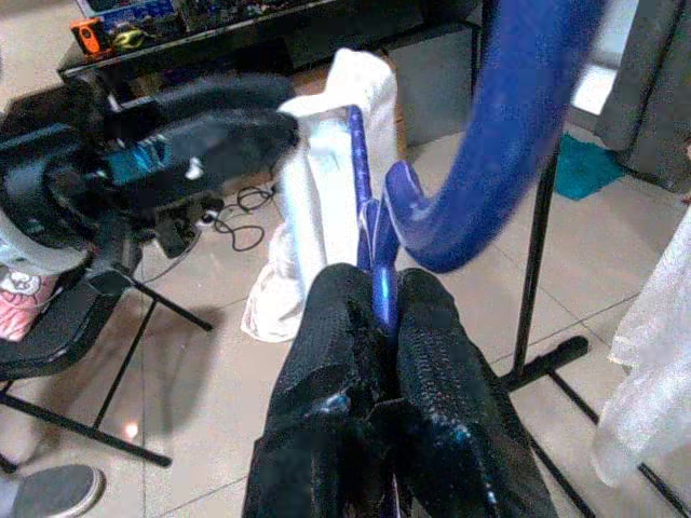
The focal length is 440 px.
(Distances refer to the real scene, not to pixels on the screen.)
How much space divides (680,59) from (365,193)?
1.30 m

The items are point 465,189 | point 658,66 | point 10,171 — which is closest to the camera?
point 465,189

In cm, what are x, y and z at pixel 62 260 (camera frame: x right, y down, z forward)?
(-11.4, 0.3, 17.5)

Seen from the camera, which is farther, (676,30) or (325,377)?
(676,30)

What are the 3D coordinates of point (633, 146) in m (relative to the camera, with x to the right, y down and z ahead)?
(0.847, -0.315, 1.249)

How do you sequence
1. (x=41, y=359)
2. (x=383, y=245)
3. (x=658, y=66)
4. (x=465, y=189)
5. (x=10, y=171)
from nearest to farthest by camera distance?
(x=465, y=189) → (x=383, y=245) → (x=10, y=171) → (x=41, y=359) → (x=658, y=66)

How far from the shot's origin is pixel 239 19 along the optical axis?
1157 millimetres

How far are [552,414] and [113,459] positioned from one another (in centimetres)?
97.7

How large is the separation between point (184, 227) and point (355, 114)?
0.287 feet

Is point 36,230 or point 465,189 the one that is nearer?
point 465,189

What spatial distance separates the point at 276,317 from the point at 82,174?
1008mm

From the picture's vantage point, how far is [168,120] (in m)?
0.18

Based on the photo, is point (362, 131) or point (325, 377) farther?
point (362, 131)

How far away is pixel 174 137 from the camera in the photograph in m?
0.15

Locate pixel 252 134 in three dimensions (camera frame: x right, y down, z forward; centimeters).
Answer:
(-3.2, -4.2, 15.3)

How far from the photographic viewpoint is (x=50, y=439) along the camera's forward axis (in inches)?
43.00

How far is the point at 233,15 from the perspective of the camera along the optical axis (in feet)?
3.86

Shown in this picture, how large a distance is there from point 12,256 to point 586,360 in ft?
3.37

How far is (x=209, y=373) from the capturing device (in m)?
1.11

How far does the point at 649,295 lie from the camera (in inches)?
19.69

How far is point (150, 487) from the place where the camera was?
0.94 meters

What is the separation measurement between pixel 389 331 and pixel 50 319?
38.15 inches

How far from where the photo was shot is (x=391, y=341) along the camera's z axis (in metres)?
0.07
